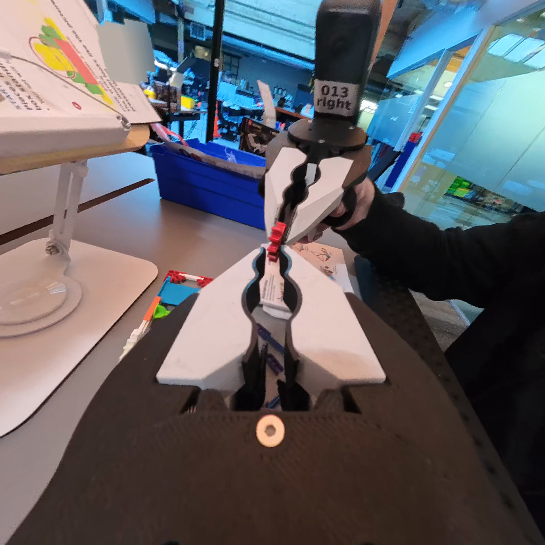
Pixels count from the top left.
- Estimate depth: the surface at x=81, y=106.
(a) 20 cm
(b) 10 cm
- (a)
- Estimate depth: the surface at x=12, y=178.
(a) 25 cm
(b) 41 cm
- (b)
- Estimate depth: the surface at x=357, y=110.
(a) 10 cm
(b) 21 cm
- (b)
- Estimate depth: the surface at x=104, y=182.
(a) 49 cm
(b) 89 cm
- (a)
